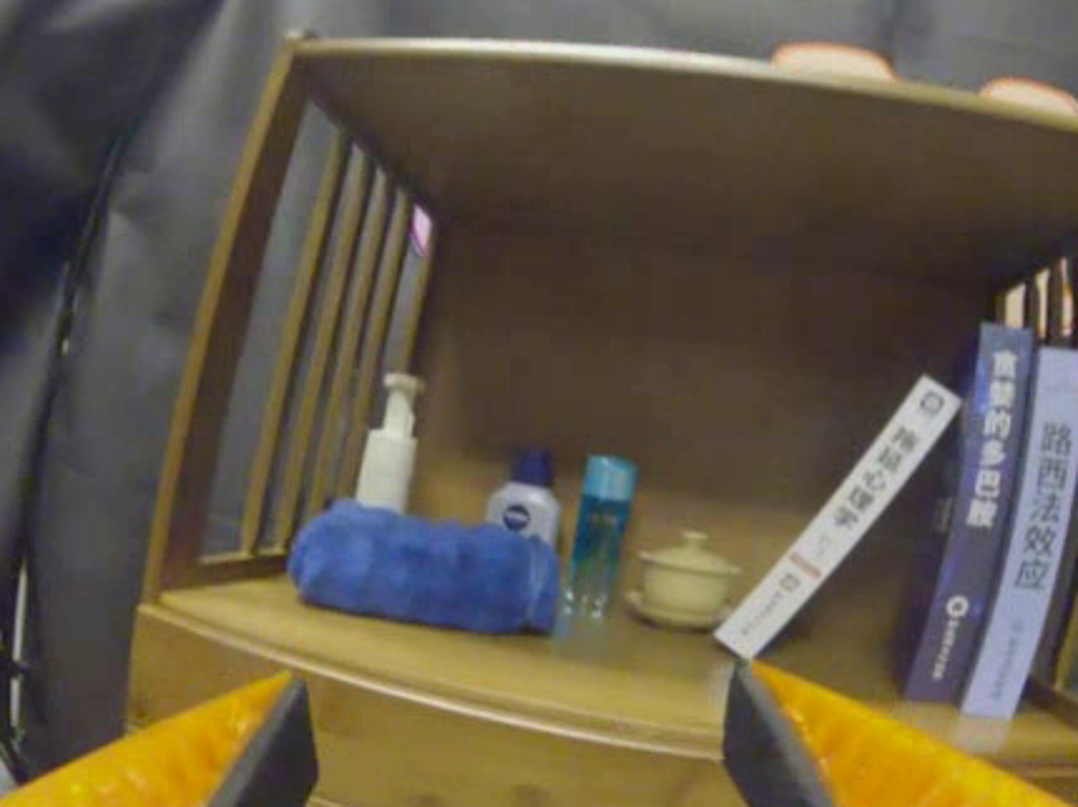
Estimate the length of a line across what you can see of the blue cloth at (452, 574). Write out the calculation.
Physical span ≈ 16.6 cm
Opposite edges: (293, 546), (558, 593)
Apparent span = sqrt((558 - 293)^2 + (593 - 546)^2) = 269 px
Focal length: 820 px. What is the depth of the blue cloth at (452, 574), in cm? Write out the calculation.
Distance from the camera = focal length * physical span / apparent span = 820 * 16.6 / 269 = 50.6 cm
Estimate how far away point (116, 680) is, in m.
0.725
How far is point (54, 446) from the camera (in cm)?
73.7
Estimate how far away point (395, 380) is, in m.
0.657
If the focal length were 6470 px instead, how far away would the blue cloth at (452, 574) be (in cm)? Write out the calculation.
Distance from the camera = focal length * physical span / apparent span = 6470 * 16.6 / 269 = 399.3 cm
